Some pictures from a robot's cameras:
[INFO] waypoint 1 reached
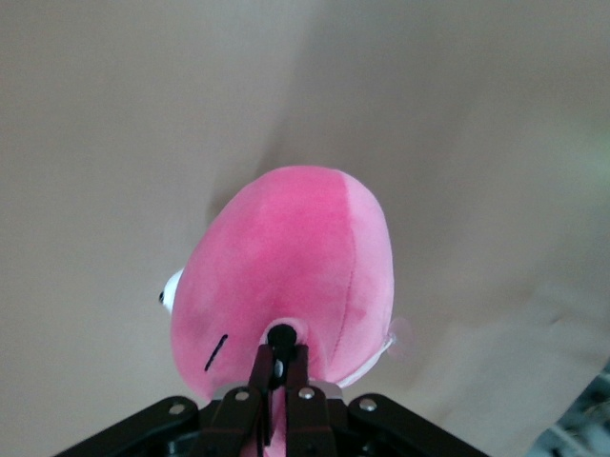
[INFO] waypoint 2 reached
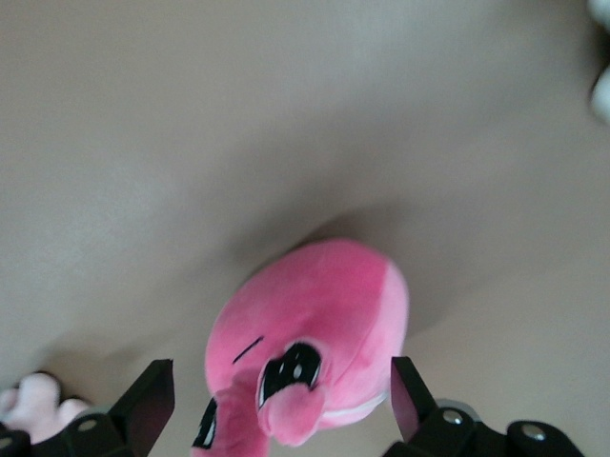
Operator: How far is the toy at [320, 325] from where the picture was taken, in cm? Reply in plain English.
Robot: About 23.7 centimeters.
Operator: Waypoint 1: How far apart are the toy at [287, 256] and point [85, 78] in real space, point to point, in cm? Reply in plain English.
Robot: It comes to 42.7 centimeters.
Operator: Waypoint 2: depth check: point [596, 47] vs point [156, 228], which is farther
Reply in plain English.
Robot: Point [156, 228] is the more distant one.
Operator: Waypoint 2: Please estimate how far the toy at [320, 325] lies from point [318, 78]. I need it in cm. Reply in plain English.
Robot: Approximately 20.2 centimeters.
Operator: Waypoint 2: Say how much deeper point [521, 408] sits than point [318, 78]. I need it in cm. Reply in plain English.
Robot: Around 10.7 centimeters deeper.
